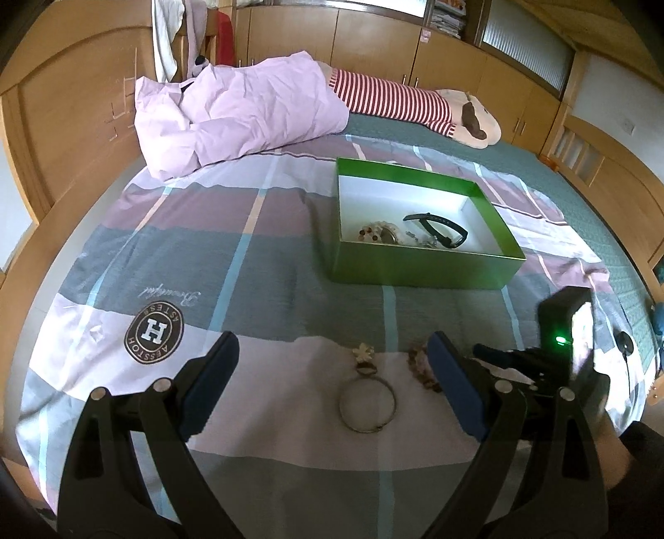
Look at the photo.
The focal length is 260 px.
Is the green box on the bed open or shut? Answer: The green box is open, with its interior exposed.
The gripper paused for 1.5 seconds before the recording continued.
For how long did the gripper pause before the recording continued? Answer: The gripper paused for 1.5 seconds.
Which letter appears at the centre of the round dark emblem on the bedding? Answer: The letter H
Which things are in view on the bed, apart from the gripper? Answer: The bed holds a green box with jewellery-like items inside, a metal ring, a beaded bracelet, a bundled pink duvet and a striped plush toy.
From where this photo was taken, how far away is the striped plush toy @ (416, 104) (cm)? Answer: 83.3 cm.
